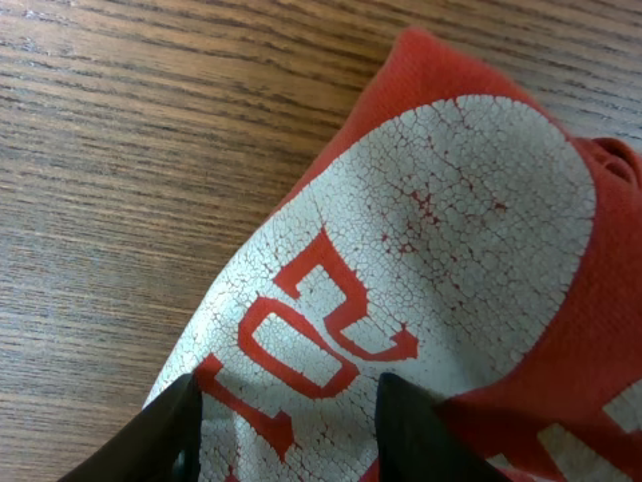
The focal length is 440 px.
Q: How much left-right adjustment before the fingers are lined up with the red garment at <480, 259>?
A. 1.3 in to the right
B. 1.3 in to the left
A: A
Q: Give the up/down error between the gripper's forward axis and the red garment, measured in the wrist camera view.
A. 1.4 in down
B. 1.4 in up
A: B
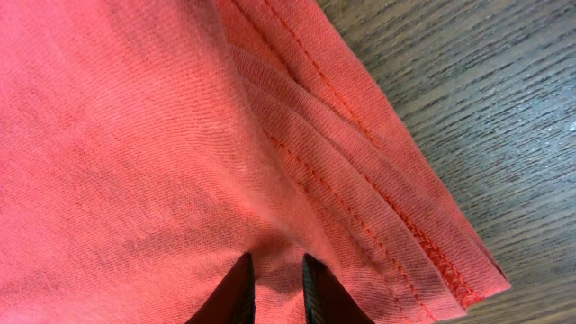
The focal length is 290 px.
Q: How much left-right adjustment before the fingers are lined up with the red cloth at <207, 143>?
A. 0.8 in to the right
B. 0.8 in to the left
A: B
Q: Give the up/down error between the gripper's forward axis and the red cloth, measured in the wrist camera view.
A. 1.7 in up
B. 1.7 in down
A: A
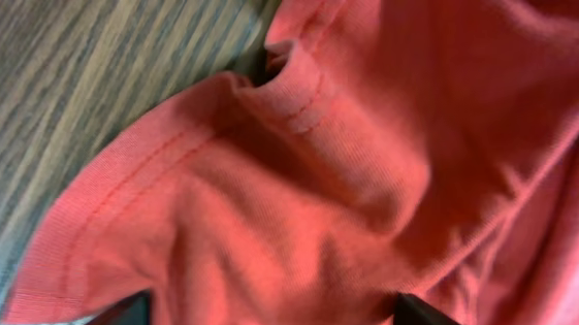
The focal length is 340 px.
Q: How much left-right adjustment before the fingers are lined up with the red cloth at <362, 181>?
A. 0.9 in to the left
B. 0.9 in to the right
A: B
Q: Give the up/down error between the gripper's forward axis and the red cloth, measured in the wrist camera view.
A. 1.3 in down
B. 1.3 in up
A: B
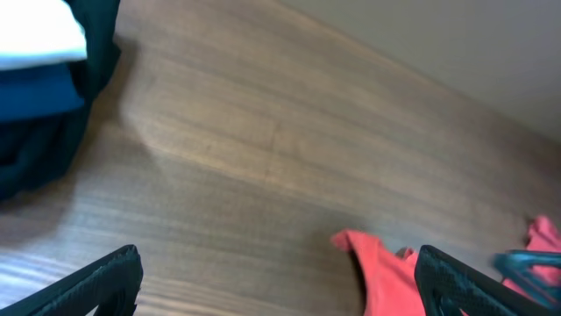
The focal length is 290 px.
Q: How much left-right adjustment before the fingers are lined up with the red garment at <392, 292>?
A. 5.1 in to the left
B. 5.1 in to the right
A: B
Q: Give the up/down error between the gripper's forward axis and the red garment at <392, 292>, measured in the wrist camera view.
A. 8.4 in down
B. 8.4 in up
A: A
